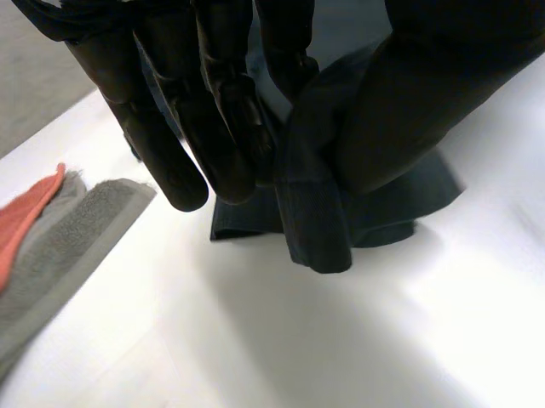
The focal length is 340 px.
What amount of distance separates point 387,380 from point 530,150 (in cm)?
17.2

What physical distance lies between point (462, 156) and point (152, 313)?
9.28 inches

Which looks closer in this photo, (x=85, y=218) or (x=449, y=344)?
(x=449, y=344)

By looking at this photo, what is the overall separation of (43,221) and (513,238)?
384 mm

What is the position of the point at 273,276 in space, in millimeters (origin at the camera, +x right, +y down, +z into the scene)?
(0, 45, 213)

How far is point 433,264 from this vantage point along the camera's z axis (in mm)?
184

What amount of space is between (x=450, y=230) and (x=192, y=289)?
168 millimetres

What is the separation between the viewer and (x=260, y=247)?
23.2 centimetres

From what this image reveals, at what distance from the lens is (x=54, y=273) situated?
286mm

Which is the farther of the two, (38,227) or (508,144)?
(38,227)

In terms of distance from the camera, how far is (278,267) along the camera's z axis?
0.711 feet

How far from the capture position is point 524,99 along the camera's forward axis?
238 mm

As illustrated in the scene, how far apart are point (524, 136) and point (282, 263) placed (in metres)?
0.18

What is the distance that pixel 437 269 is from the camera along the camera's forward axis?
18.2 centimetres

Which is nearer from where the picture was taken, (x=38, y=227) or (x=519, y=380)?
(x=519, y=380)

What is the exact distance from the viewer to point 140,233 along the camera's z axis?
0.28 metres

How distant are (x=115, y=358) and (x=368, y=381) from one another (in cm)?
16.2

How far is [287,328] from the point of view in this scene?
189mm

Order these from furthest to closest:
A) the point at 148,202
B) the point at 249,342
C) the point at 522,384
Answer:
the point at 148,202
the point at 249,342
the point at 522,384

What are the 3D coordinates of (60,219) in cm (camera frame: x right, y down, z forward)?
(-20.2, 1.2, 31.4)

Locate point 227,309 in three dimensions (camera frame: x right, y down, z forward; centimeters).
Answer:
(-2.9, 6.5, 20.9)

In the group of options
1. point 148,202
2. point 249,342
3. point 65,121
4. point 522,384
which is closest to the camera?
point 522,384

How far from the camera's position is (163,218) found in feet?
0.94
